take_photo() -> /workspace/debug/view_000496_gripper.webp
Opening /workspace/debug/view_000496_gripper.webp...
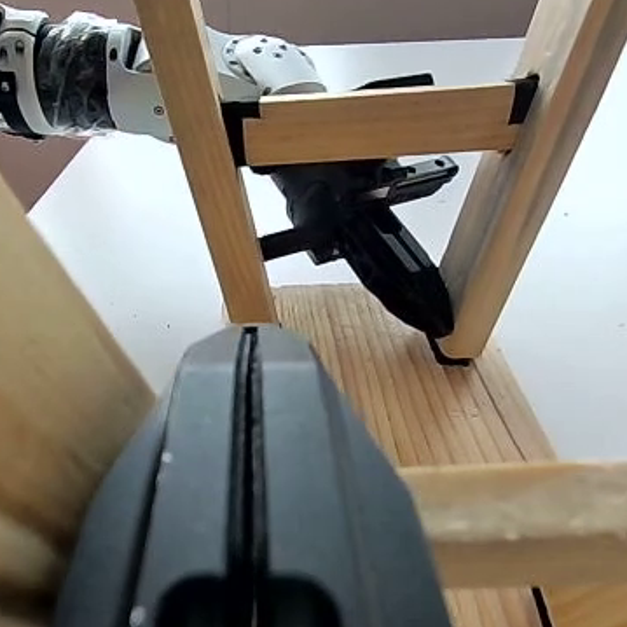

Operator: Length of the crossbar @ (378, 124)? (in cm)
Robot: About 10.4 centimetres.
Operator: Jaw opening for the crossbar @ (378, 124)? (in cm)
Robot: About 2.6 centimetres.
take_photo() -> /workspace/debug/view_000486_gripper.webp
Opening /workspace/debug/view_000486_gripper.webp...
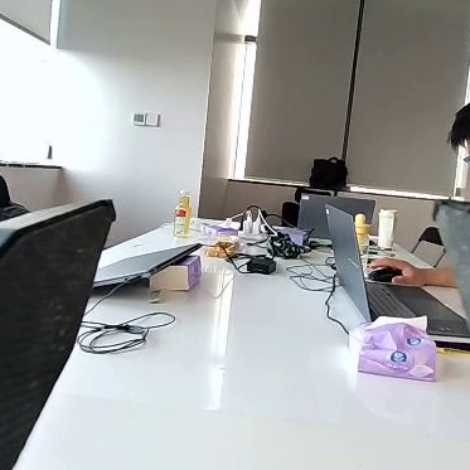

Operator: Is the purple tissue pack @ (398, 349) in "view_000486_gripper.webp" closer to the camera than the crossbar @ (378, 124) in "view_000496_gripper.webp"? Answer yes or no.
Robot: No.
